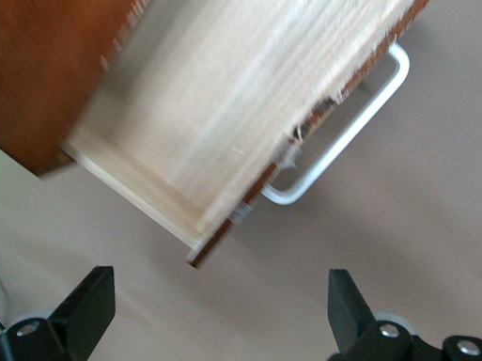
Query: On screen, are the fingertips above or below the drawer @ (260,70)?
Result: Below.
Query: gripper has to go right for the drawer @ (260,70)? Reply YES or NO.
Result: YES.
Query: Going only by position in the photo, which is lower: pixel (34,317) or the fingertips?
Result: Pixel (34,317).
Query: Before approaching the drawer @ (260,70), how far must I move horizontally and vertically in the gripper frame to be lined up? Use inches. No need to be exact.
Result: 1 right, then 4 up
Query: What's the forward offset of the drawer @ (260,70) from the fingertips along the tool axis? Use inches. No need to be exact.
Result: 7
